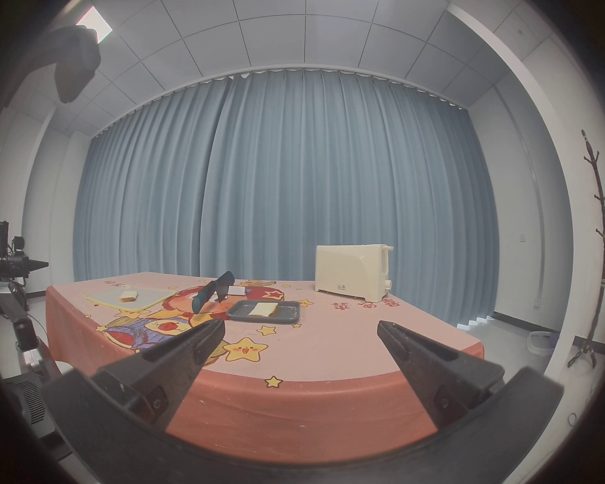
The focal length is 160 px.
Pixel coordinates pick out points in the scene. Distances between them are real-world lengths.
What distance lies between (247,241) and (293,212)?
418mm

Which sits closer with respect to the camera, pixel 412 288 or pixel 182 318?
pixel 182 318

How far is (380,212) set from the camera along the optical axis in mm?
1234

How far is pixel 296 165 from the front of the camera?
4.097 ft

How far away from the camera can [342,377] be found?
0.517 feet

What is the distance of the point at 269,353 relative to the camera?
0.688 feet

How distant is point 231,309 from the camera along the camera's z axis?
1.102 ft

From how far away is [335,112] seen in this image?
1267 millimetres

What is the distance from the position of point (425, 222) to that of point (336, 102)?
54.55 inches

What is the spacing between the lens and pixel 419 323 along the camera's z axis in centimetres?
26.9

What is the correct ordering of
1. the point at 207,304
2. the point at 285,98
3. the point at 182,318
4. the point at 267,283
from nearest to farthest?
1. the point at 182,318
2. the point at 207,304
3. the point at 267,283
4. the point at 285,98

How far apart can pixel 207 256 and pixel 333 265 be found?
3.623 ft

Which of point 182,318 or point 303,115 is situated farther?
point 303,115

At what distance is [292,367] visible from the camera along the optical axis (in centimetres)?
18.0

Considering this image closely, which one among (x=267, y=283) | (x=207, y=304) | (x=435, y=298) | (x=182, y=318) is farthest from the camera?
(x=435, y=298)

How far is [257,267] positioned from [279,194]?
58.5 centimetres

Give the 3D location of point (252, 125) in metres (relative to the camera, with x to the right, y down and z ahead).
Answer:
(-0.451, -1.060, 1.272)

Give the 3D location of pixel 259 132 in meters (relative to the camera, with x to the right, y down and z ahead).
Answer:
(-0.369, -0.956, 1.251)

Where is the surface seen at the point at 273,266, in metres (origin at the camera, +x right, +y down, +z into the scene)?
(-0.210, 0.179, 1.217)

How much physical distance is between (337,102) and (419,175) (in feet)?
3.381

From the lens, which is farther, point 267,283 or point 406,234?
point 406,234

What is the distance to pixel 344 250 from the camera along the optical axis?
484 mm

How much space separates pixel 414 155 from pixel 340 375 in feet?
5.783
